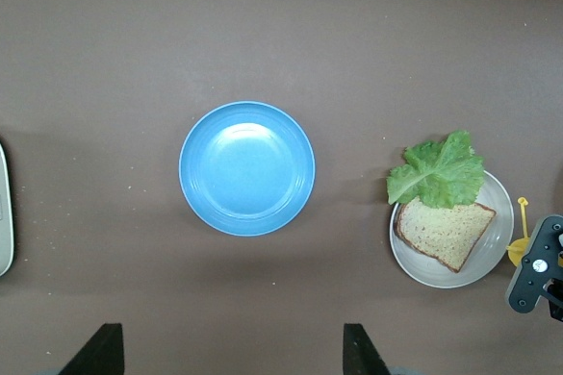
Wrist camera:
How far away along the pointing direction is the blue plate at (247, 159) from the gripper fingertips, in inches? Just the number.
15.9

